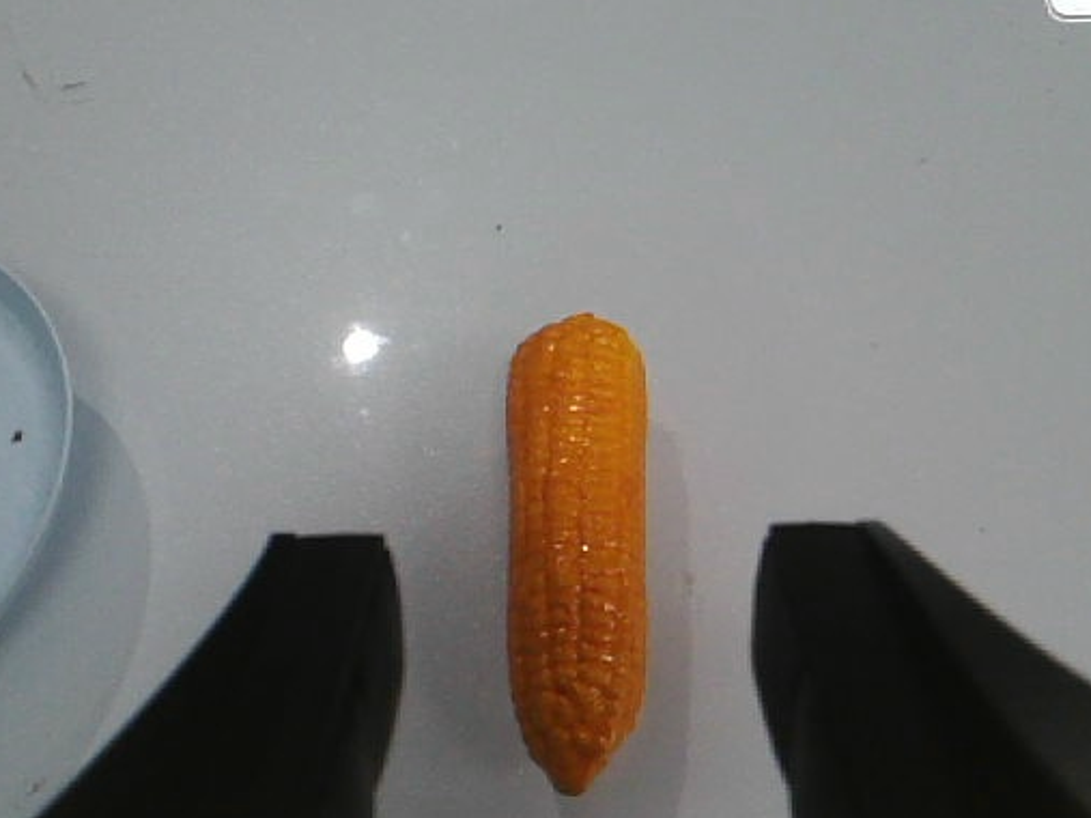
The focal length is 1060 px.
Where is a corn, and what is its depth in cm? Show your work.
Position in the image: (575, 388)
Opposite edges: (577, 315), (577, 793)
Size in pixels = 793 - 315 = 478 px
Actual size ~ 13.6 cm
Depth = focal length * actual size / size in pixels = 1060 * 13.6 / 478 = 30.2 cm
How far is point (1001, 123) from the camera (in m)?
0.412
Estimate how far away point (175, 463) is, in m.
0.359
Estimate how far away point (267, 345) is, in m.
0.381
